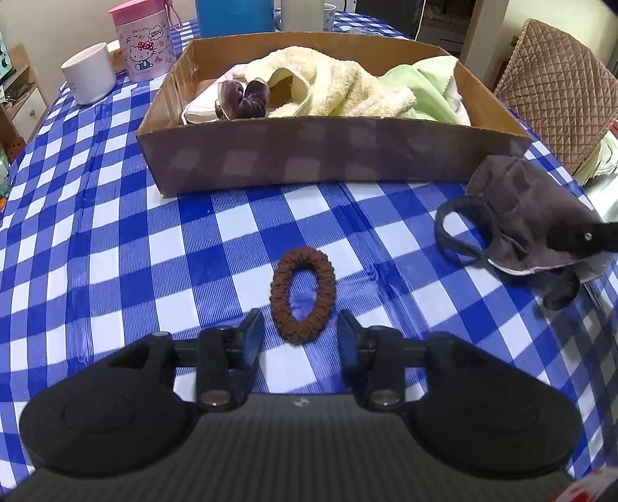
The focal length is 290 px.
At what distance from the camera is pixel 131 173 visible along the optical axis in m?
0.237

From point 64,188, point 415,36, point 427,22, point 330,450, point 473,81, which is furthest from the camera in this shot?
point 427,22

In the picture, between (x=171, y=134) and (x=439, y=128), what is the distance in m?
0.191

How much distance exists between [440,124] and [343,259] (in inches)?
4.89

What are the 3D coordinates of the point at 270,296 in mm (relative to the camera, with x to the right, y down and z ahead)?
(-19, 33, 179)

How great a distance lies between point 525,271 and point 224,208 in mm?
238

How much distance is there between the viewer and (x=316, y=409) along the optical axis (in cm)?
5.7

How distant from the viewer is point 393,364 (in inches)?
3.01

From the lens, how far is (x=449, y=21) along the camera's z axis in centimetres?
222.4

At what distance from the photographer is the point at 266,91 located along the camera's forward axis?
8.71 inches

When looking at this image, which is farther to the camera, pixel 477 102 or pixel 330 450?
pixel 477 102

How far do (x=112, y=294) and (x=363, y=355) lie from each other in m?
0.177

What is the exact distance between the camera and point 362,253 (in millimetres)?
197

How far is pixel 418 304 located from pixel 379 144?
0.117 meters

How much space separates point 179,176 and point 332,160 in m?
0.117

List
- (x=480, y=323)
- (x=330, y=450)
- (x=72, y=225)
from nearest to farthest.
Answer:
(x=330, y=450) < (x=480, y=323) < (x=72, y=225)

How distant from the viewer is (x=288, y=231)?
0.205 m

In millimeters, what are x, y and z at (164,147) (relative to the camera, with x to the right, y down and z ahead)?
(-95, -67, 176)

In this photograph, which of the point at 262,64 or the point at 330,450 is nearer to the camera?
the point at 330,450

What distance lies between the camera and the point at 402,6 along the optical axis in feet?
2.291

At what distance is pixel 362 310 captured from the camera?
0.575 ft

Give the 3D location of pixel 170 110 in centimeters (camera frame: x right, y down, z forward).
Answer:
(-11.8, -12.1, 22.2)
